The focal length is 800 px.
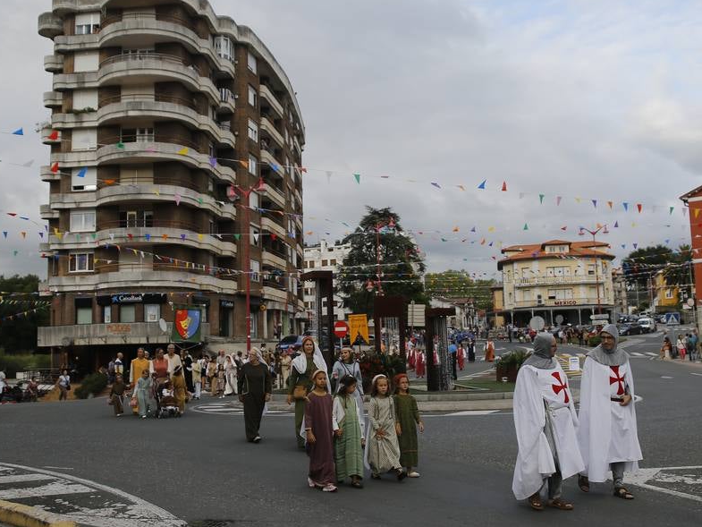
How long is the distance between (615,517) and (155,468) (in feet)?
20.7

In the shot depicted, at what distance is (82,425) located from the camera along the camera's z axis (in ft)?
60.5

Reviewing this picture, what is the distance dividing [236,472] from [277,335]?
5309 cm

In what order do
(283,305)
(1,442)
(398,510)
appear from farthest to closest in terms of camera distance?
(283,305), (1,442), (398,510)

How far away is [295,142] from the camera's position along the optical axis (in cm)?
7343

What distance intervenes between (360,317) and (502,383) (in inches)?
248

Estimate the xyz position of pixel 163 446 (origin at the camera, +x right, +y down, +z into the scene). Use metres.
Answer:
(-3.27, 3.18, 13.85)

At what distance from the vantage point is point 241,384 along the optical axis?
16.5 metres

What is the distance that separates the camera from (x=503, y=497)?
9074mm

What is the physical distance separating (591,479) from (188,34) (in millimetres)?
44148

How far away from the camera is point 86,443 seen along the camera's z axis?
47.9 feet

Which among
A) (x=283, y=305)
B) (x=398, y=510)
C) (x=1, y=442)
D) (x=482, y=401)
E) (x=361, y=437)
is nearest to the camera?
(x=398, y=510)

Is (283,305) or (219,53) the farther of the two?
(283,305)

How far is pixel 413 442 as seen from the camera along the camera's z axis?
425 inches

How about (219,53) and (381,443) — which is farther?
(219,53)

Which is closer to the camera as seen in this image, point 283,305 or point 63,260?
point 63,260

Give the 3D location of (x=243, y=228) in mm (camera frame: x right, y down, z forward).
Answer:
(-7386, -2411, 54360)

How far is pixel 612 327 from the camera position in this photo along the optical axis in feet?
29.1

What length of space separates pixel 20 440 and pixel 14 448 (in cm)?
133

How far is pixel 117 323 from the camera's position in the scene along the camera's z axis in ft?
151

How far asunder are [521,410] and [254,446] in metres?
6.66

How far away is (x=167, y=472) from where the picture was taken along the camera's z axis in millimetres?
10864

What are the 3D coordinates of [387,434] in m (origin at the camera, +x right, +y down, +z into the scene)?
(0.48, 2.27, 10.69)
